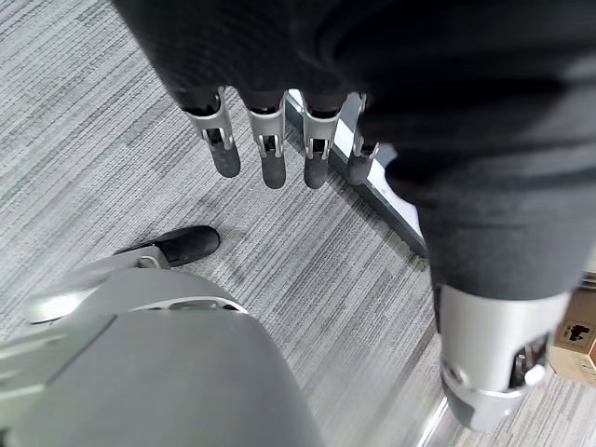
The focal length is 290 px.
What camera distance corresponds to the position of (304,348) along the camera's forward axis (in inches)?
24.90

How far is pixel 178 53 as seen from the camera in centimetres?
7.0

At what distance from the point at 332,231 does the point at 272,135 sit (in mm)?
496

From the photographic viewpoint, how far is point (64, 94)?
0.495 metres

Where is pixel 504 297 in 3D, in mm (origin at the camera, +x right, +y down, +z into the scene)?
(48, 14, 71)

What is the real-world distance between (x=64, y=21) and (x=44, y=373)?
644 mm

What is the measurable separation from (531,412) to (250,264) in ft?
2.935

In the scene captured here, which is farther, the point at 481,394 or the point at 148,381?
the point at 148,381

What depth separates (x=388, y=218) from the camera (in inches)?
24.13

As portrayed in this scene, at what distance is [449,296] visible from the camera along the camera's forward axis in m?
0.082

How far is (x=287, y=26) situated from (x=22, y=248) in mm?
633

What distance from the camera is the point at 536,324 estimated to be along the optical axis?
0.072 m

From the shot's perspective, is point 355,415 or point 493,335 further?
point 355,415

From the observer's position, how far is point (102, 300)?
18.1 centimetres

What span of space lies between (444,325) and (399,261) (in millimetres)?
634

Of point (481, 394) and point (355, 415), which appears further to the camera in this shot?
point (355, 415)

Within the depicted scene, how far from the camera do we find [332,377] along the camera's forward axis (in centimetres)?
65.4

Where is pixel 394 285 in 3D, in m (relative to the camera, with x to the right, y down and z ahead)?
(0.214, 0.108, 0.694)

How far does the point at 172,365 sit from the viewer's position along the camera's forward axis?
127mm

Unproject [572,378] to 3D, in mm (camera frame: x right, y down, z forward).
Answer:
(756, 391, 818)

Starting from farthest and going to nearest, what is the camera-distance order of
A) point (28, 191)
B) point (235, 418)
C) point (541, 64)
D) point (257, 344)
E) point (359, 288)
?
point (359, 288)
point (28, 191)
point (257, 344)
point (235, 418)
point (541, 64)

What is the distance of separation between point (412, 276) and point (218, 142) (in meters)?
0.656

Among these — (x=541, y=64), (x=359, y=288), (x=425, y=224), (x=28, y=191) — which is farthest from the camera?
(x=359, y=288)
